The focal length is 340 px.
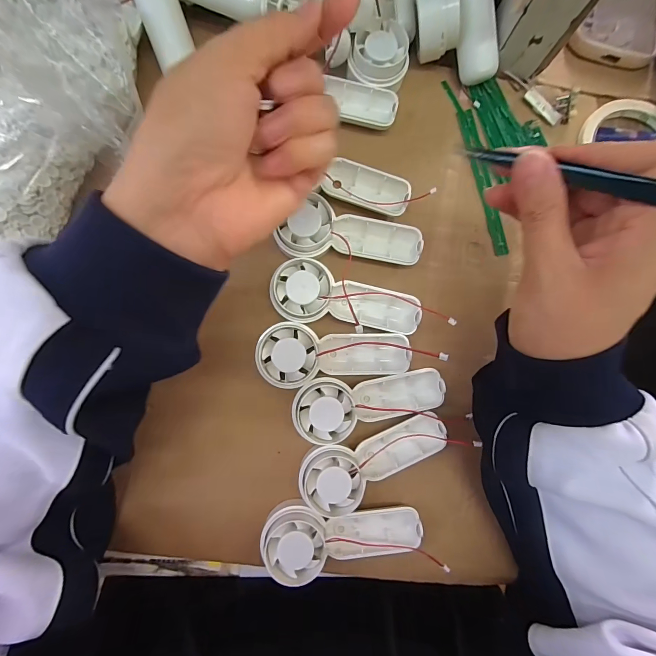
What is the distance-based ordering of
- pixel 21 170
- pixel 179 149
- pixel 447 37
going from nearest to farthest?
pixel 179 149 → pixel 21 170 → pixel 447 37

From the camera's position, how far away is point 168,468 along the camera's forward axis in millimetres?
245

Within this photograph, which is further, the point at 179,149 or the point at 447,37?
the point at 447,37

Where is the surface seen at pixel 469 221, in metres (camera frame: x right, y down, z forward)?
(0.115, -0.087, 0.274)

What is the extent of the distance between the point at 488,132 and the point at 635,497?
0.898ft

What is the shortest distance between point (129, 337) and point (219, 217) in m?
0.065

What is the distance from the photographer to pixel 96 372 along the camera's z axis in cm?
13.4

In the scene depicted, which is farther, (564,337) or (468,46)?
(468,46)

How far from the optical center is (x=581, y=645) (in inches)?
7.57

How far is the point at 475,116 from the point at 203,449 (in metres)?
0.345

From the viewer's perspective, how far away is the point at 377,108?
26.5 cm

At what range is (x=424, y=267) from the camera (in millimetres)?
270

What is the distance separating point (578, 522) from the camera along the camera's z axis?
20.1 cm

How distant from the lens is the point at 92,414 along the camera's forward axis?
0.143 m

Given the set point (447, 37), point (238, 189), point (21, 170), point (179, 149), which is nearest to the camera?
point (179, 149)

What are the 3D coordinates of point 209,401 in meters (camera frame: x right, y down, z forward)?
(-0.090, 0.056, 0.254)

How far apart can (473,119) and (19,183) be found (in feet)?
1.085

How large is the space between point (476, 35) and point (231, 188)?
251 millimetres

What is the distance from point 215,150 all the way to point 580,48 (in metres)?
0.351

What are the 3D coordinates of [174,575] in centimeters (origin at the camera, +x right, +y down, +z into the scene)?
(-11.2, 18.0, 24.5)

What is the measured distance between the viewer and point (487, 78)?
274mm

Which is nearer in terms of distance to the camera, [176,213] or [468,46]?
[176,213]

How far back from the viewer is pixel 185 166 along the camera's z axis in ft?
0.428
